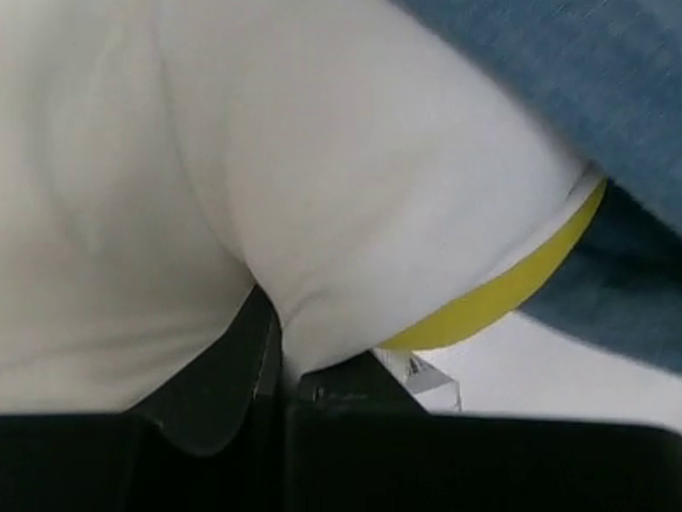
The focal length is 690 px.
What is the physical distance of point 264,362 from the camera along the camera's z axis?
0.319ft

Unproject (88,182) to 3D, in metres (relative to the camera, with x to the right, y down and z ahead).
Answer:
(-0.053, -0.016, 0.143)

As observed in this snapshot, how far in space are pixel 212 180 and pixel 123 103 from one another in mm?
31

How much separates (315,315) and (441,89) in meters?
0.041

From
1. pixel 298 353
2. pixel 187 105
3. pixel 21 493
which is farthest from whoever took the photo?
pixel 187 105

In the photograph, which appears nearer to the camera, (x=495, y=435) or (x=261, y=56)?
(x=495, y=435)

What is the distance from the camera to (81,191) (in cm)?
14.4

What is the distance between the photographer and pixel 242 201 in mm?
119

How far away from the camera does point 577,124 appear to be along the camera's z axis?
11.1 centimetres

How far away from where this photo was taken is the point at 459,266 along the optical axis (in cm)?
10.6

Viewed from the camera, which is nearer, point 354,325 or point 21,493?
point 21,493

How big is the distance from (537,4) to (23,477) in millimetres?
103

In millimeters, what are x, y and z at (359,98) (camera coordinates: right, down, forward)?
(3, -26, 111)

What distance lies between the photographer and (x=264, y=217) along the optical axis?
11.5 cm

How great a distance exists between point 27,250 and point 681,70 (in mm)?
131

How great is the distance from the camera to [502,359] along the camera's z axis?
38.3 centimetres

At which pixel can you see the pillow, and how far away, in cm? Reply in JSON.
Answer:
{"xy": [118, 109], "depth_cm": 14.0}

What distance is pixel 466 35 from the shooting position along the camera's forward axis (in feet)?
0.365
